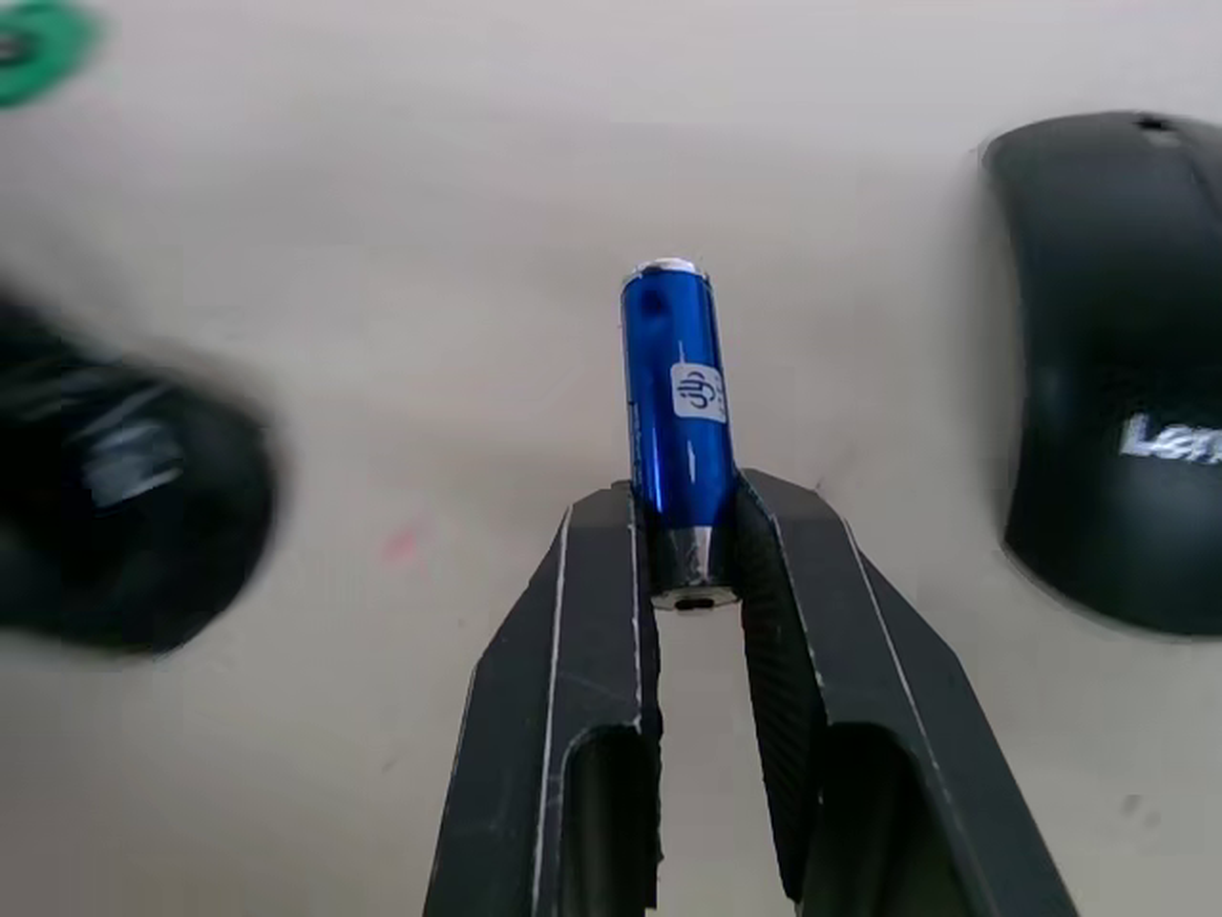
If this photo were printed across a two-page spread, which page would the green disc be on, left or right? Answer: left
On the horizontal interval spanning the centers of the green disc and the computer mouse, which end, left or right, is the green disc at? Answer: left
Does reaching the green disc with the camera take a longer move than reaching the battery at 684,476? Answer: yes
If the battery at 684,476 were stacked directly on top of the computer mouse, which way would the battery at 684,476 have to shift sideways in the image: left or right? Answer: right
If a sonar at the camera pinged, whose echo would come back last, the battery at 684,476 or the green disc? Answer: the green disc
